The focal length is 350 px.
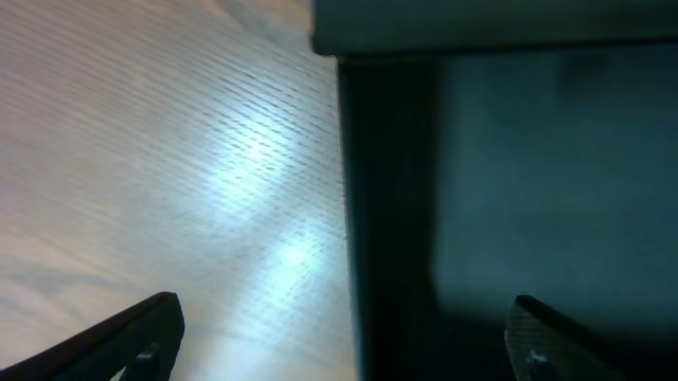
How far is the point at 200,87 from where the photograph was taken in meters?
0.163

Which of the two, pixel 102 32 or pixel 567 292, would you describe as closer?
pixel 102 32

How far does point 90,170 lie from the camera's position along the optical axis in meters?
0.193

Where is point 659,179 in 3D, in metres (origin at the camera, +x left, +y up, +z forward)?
(-0.140, 0.005, 0.150)

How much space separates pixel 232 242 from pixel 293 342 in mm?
83

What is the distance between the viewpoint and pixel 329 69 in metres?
0.151

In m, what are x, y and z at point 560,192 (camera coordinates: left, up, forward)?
(-0.102, -0.001, 0.159)

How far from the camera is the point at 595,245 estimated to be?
0.167 m

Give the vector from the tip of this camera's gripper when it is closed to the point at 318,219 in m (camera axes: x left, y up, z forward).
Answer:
(0.012, 0.018, 0.090)

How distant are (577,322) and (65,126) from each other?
11.78 inches

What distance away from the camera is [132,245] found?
21.3cm

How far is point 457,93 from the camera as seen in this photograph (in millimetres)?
148

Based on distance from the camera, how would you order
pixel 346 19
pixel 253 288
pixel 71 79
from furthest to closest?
pixel 253 288 > pixel 71 79 > pixel 346 19

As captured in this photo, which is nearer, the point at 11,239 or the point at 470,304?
the point at 470,304

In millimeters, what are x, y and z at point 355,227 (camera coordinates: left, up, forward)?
(-7, -19, 184)

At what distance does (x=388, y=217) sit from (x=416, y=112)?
5.5cm

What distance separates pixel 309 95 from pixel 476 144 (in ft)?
0.259

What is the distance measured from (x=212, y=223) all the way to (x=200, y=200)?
15 mm

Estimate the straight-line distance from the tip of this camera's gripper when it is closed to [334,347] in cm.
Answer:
14.7

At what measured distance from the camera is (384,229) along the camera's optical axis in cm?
18.1

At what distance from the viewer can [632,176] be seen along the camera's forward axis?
15.1 cm

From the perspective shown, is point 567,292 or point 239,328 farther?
point 239,328

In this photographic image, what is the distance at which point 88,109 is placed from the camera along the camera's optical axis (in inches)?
6.97

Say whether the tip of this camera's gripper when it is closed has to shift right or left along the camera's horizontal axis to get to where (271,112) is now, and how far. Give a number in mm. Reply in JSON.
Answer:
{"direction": "left", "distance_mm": 32}

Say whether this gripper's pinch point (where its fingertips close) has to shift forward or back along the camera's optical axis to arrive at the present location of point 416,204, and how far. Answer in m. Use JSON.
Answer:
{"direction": "forward", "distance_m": 0.077}

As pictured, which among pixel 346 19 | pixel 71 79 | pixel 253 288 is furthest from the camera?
pixel 253 288

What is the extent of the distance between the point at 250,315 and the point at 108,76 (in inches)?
6.26
